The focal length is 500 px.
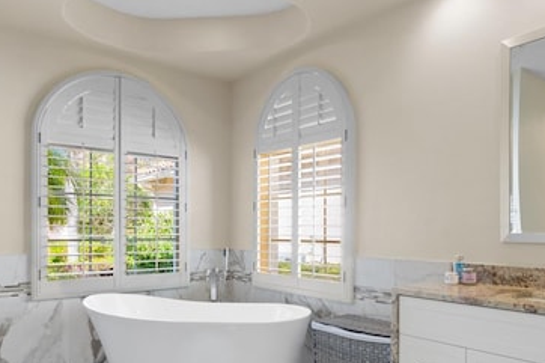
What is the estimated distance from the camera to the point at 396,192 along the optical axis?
322 cm

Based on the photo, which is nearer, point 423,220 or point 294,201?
point 423,220

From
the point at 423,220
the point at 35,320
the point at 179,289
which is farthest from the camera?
the point at 179,289

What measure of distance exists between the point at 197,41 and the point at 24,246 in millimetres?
2091

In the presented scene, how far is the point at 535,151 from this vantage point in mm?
2486

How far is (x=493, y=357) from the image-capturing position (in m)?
2.00

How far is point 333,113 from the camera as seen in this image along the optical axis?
3.73 m

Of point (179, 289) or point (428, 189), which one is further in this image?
point (179, 289)

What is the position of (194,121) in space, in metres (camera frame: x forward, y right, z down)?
(4.78, -0.70, -0.54)

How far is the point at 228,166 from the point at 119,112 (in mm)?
1105

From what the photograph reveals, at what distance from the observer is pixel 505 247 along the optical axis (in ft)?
8.34

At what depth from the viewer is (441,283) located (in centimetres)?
271

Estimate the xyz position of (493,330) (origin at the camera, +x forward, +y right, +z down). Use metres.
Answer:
(2.01, 0.95, 0.64)

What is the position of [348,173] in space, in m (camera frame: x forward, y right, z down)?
(3.54, 0.55, -0.05)

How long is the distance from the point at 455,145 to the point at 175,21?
102 inches

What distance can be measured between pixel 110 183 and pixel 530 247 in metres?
3.20

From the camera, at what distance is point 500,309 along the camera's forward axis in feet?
6.53

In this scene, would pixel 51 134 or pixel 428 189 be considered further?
pixel 51 134

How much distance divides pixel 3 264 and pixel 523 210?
3.52 metres

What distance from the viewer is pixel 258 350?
126 inches

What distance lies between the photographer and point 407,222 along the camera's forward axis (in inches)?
123

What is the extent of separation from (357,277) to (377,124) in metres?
1.08

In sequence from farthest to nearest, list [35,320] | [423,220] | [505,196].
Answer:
[35,320], [423,220], [505,196]
